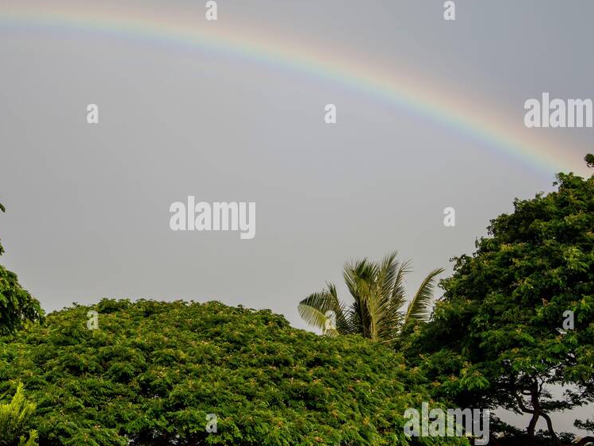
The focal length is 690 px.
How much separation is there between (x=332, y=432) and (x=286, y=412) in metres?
1.18

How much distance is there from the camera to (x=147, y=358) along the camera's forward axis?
1801cm

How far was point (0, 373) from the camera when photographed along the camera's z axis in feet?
55.8

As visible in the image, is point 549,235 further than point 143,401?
Yes

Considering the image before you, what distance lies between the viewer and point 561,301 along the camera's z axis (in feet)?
60.5

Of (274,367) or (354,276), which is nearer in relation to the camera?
(274,367)

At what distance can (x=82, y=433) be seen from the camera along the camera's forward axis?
47.9ft

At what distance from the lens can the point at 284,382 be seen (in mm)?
17828

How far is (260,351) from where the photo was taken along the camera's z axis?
19233 millimetres

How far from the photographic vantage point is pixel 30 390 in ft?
54.4

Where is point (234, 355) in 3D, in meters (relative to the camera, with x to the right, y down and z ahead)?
(-1.73, 3.64, 18.75)

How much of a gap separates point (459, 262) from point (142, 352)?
1057 centimetres

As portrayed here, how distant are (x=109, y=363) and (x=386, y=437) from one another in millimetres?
7402

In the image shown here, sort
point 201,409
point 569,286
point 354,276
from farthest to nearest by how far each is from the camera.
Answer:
point 354,276
point 569,286
point 201,409

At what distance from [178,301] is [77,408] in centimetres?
683

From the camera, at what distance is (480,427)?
67.6ft

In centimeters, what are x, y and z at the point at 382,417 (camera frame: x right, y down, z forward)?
(219, 504, 1805)

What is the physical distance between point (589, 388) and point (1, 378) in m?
16.3

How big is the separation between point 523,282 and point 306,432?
726cm

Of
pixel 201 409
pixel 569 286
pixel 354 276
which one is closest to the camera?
pixel 201 409

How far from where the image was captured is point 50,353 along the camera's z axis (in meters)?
18.1

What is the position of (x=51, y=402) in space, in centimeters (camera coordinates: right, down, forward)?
(-591, 433, 1587)
